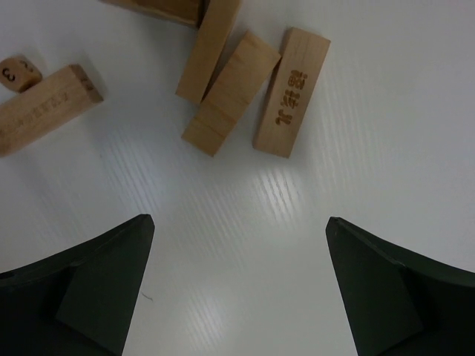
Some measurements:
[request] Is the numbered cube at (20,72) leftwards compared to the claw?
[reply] yep
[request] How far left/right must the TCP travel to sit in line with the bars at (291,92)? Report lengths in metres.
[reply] right by 0.033 m
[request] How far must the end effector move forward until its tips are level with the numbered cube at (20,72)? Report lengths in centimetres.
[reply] 7.6 cm
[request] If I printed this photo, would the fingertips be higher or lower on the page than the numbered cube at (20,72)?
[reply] lower
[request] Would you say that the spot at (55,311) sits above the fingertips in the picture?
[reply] nope
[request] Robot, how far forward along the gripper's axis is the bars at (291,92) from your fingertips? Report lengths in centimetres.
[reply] 7.7 cm
